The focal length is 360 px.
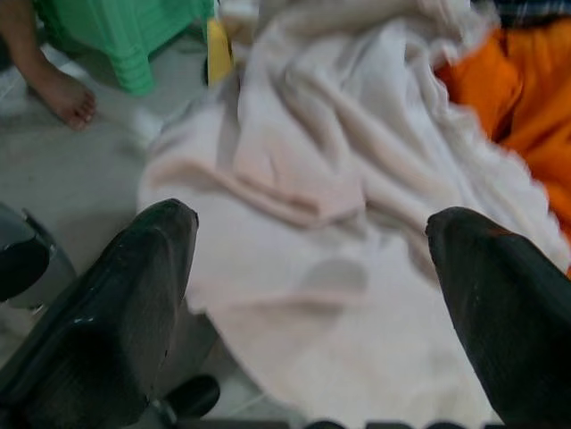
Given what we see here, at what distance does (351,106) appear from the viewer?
15.2 cm

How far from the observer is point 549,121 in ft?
0.603

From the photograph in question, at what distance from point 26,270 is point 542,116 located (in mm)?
503

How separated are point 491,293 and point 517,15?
260mm

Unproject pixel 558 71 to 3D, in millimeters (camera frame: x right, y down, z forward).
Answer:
(153, -78, 200)

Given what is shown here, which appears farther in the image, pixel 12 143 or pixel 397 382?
pixel 12 143

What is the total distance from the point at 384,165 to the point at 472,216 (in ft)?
0.218

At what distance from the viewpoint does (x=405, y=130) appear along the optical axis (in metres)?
0.156

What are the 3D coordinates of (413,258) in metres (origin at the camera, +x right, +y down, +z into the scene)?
(0.053, 0.020, 0.148)

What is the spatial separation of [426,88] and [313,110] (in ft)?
0.200

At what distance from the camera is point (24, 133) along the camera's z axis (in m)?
0.892

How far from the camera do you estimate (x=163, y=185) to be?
15.6 cm

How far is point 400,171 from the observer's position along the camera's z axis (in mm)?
151

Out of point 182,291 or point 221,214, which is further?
point 221,214

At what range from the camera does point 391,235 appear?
0.150m

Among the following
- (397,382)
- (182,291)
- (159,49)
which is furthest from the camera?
(159,49)

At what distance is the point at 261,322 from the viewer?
0.471ft

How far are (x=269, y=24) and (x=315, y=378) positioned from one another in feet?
0.540

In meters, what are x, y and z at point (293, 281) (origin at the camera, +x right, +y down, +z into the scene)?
(0.003, 0.027, 0.139)

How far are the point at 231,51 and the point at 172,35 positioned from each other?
803 mm

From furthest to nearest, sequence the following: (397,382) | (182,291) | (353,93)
1. (353,93)
2. (397,382)
3. (182,291)

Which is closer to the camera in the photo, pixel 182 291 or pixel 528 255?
pixel 528 255

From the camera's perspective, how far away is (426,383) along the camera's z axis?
140 mm
